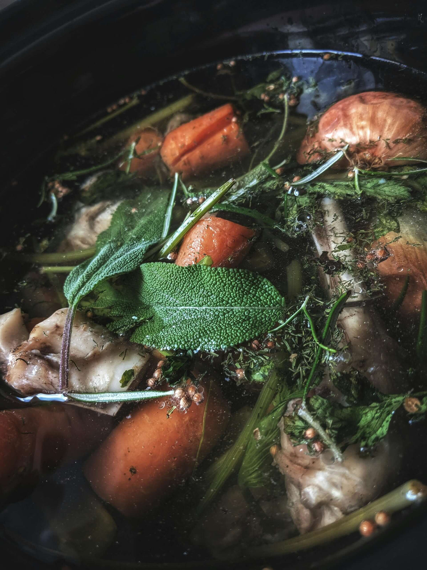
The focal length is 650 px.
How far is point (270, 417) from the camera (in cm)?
22.0
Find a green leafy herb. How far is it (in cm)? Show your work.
Pixel: (114, 256)
Endpoints: (59, 384), (158, 190)
Apparent size = √((158 - 59)² + (384 - 190)²) = 218 px
Actual size ≈ 8.4 cm
Distance from the camera = focal length · actual size / apparent size = 650 · 8.4 / 218 = 25.0 cm
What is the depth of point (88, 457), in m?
0.234
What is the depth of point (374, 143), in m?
0.256
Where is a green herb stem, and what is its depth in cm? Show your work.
Pixel: (239, 445)
Endpoints: (198, 512), (278, 373)
Apparent size = √((278 - 198)² + (512 - 373)²) = 160 px
Actual size ≈ 5.5 cm
Distance from the camera = focal length · actual size / apparent size = 650 · 5.5 / 160 = 22.3 cm
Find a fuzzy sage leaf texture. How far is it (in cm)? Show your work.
Pixel: (193, 306)
Endpoints: (94, 305), (283, 306)
Apparent size = √((283 - 94)² + (306 - 305)²) = 189 px
Actual size ≈ 6.4 cm
Distance from the camera = focal length · actual size / apparent size = 650 · 6.4 / 189 = 22.0 cm
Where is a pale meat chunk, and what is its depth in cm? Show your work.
Pixel: (84, 358)
Endpoints: (10, 359), (148, 357)
Apparent size = √((148 - 10)² + (359 - 357)²) = 138 px
Actual size ≈ 5.0 cm
Distance from the camera = focal length · actual size / apparent size = 650 · 5.0 / 138 = 23.6 cm
